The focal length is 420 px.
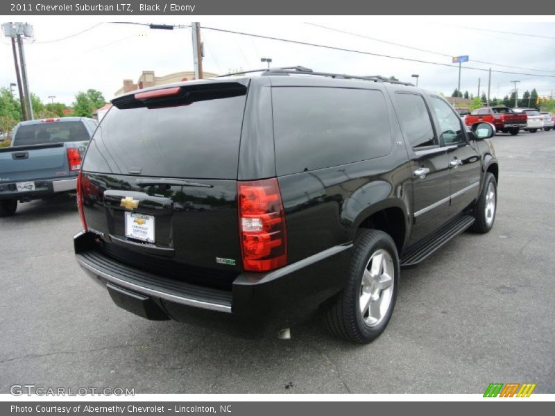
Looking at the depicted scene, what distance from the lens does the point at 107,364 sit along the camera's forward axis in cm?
284

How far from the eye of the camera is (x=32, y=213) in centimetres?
814

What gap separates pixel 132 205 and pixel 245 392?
1333 mm

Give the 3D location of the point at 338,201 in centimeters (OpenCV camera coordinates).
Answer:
(38, -4, 255)

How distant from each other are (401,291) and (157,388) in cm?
227

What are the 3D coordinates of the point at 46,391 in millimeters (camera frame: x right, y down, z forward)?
(-1439, 1142, 2584)

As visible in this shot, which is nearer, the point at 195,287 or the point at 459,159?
the point at 195,287

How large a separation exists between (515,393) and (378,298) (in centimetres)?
100

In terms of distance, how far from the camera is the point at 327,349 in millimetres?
2902

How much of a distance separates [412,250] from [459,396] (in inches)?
60.2

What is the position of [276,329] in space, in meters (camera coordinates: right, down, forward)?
(-0.01, 0.69, 2.36)

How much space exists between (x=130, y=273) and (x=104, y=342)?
752 millimetres

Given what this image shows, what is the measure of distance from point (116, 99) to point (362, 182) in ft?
6.16

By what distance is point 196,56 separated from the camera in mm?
17703

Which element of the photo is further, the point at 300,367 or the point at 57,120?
the point at 57,120

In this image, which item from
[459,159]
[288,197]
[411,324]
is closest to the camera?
[288,197]

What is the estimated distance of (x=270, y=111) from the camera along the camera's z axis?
7.63ft

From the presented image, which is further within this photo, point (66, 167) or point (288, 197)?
point (66, 167)

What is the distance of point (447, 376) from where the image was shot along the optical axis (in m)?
2.55

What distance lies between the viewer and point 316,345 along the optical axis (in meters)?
2.96

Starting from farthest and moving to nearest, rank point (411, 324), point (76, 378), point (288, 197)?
point (411, 324) → point (76, 378) → point (288, 197)

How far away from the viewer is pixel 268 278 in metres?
2.18

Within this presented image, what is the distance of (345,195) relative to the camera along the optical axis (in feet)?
8.55
